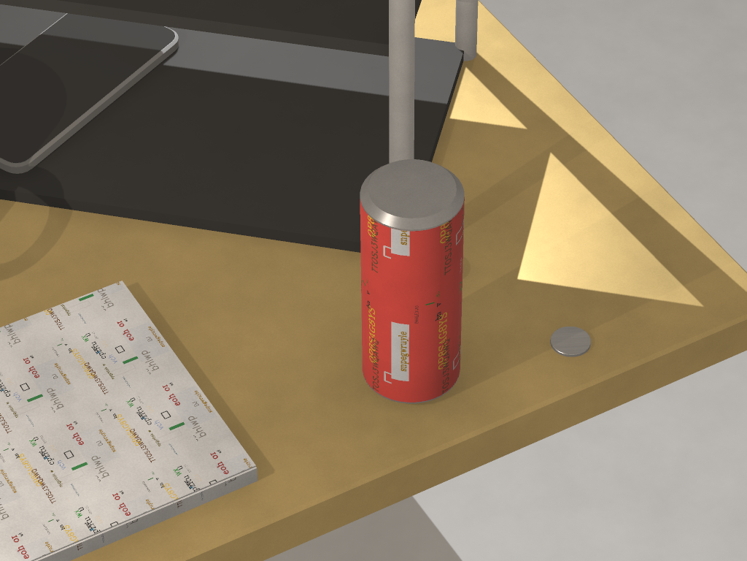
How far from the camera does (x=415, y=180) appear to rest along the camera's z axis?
1255 mm

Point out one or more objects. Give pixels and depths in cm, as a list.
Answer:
- can (411, 280): 125.8 cm

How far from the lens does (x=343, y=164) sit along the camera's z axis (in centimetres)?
145.6

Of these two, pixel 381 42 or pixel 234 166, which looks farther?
pixel 234 166

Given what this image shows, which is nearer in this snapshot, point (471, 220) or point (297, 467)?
point (297, 467)

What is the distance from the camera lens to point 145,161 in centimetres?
145.9

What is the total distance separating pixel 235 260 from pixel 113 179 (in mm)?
96

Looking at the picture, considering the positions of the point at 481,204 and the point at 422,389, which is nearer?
the point at 422,389

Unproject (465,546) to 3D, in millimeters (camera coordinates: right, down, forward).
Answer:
(80, 232, 2161)

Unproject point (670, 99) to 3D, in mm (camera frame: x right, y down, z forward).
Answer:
(313, -190, 2600)

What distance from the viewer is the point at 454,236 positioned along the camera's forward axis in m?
1.25

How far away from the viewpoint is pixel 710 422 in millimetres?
2265

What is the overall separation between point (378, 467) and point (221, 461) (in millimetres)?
82

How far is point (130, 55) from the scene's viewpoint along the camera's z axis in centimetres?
151.9

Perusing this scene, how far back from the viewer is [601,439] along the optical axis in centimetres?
225.1

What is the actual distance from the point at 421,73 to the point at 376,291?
0.912 ft

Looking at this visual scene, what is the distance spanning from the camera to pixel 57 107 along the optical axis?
1.48 meters

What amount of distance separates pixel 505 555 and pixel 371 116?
755 millimetres
